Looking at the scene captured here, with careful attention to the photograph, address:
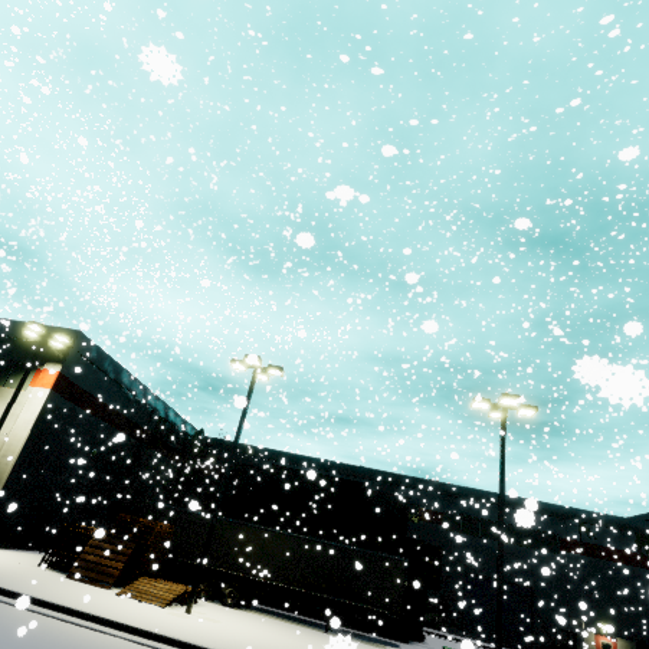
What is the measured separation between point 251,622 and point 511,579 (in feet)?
87.8

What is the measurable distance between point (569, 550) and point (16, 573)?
38.0 m

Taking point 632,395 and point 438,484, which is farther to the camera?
point 438,484

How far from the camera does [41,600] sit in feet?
42.6

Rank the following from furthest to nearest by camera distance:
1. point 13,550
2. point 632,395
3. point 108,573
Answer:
point 13,550
point 108,573
point 632,395

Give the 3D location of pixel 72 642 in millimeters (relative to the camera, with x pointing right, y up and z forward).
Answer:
(-5990, -7571, 10705)

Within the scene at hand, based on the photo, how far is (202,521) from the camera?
25972mm

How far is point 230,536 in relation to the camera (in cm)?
2549

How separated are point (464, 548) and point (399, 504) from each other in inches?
406

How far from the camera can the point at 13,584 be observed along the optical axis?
1406 centimetres

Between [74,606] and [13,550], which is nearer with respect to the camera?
[74,606]

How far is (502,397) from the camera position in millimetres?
18204

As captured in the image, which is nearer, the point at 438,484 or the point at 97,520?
the point at 97,520

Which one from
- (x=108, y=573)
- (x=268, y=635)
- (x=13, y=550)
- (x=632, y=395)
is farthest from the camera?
(x=13, y=550)

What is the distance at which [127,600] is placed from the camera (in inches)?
635

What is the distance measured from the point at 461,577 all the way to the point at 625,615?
1173 centimetres

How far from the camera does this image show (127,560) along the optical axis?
18.4m

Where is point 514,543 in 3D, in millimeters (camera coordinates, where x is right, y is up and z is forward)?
(15304, -17853, 37986)

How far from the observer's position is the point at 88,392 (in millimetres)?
26509

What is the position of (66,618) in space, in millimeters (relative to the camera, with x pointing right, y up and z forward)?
(-7144, -8153, 12475)

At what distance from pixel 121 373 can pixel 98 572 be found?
44.4 feet

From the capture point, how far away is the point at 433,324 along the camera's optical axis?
397 centimetres

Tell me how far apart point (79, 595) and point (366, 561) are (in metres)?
14.3
